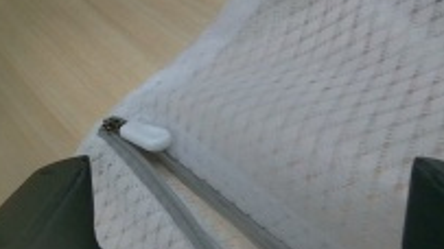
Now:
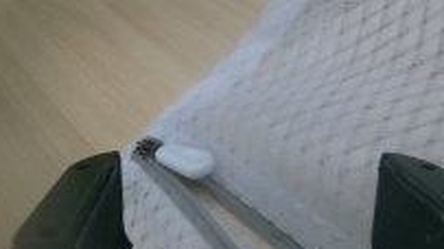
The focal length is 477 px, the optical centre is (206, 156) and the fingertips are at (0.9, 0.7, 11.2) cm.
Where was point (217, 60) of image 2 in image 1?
[179, 51]
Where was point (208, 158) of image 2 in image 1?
[166, 134]
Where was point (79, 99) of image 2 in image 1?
[53, 82]
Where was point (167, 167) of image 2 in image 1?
[129, 141]
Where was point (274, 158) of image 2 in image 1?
[224, 137]
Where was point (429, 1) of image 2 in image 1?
[360, 9]
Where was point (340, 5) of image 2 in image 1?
[286, 9]
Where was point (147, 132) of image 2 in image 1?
[113, 112]
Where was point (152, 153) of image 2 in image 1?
[116, 130]
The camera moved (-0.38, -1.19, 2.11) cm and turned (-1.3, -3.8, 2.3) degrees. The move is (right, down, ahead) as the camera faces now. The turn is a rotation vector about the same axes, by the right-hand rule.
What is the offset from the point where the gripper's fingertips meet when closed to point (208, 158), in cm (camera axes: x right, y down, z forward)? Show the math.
Match in image 1: (166, 134)
Lens distortion: small
Corrected for the turn = (166, 134) rotated by (1.3, 3.8, -2.3) degrees = (197, 124)
Shift in y = 124 - 158 = -34 px
Pixels from centre = 124 - 156 = -32 px
Depth = (focal length × move down - pixels from centre × move ahead) / shift = (477 × (-1.19) - (-32) × 2.11) / (-34) = (-567.63 - (-67.52)) / (-34) = -500.11 / (-34) = 14.7 cm
Right of the camera = (x - centre x) × depth / focal length = (208 - 206) × 14.7 / 477 = 0.1 cm
Down from the camera = (y - centre y) × depth / focal length = (158 - 156) × 14.7 / 477 = 0.1 cm
From the fingertips = (right, down, depth) - fingertips = (0.1, 0.1, 14.7) - (0.9, 0.7, 11.2) = (-0.8, -0.6, 3.5) cm
Between the fingers? no
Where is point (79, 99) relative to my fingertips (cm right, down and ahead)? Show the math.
Match in image 1: (53, 82)
Lens distortion: small
Corrected for the turn = (53, 82) rotated by (1.3, 3.8, -2.3) degrees = (84, 78)
Shift in y = 78 - 99 = -21 px
Pixels from centre = 78 - 156 = -78 px
Depth = (focal length × move down - pixels from centre × move ahead) / shift = (477 × (-1.19) - (-78) × 2.11) / (-21) = (-567.63 - (-164.58)) / (-21) = -403.05 / (-21) = 19.2 cm
Right of the camera = (x - centre x) × depth / focal length = (79 - 206) × 19.2 / 477 = -5.1 cm
Down from the camera = (y - centre y) × depth / focal length = (99 - 156) × 19.2 / 477 = -2.3 cm
From the fingertips = (right, down, depth) - fingertips = (-5.1, -2.3, 19.2) - (0.9, 0.7, 11.2) = (-6.0, -3.0, 8.0) cm
Between the fingers? no
